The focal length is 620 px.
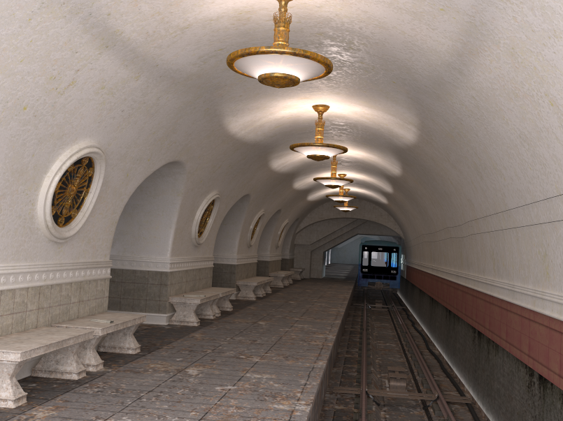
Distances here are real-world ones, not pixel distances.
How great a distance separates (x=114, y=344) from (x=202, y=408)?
119 inches

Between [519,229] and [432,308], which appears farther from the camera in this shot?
[432,308]

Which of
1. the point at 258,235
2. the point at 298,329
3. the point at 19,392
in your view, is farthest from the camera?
the point at 258,235

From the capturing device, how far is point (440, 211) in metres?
13.9

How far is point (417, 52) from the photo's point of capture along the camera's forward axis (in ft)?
21.5

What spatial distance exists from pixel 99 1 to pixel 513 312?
20.7ft

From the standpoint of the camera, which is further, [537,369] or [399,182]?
[399,182]

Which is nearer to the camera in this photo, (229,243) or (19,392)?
(19,392)

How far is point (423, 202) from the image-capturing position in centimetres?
1602

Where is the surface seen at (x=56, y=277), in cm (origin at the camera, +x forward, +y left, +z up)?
(738, 264, -79)

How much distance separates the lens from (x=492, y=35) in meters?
5.03

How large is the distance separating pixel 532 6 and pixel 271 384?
4759 millimetres

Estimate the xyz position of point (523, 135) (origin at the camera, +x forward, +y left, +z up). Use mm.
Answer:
(6059, -2388, 745)

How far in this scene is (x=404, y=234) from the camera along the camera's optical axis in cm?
2814

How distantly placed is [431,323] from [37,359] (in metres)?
14.1

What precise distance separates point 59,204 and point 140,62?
1896mm

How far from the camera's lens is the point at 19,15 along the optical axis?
484 cm

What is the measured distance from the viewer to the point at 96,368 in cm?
727

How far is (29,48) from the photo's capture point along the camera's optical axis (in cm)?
523

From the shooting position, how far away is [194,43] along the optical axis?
6.88 metres

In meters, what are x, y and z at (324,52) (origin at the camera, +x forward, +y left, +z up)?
(7.69, -0.53, 1.98)

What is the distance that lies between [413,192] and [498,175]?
8.64 m

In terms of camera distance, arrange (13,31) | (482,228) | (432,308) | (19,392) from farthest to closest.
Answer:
1. (432,308)
2. (482,228)
3. (19,392)
4. (13,31)
